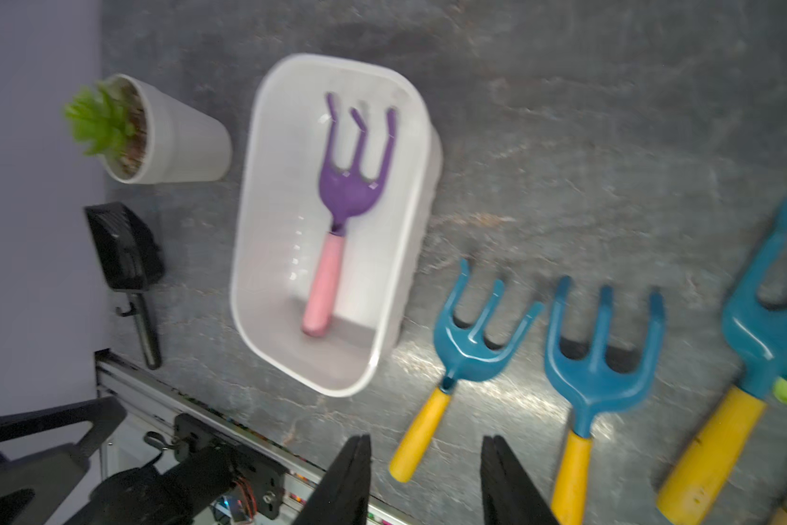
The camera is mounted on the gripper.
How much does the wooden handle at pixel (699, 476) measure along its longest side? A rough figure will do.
About 10 centimetres.
